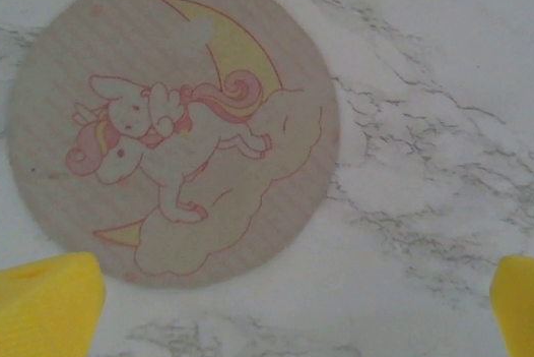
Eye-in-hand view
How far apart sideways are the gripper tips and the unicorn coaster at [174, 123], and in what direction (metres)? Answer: 0.070 to the left
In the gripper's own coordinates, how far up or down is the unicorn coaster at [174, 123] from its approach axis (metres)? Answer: 0.023 down
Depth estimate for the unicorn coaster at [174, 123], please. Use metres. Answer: 0.222
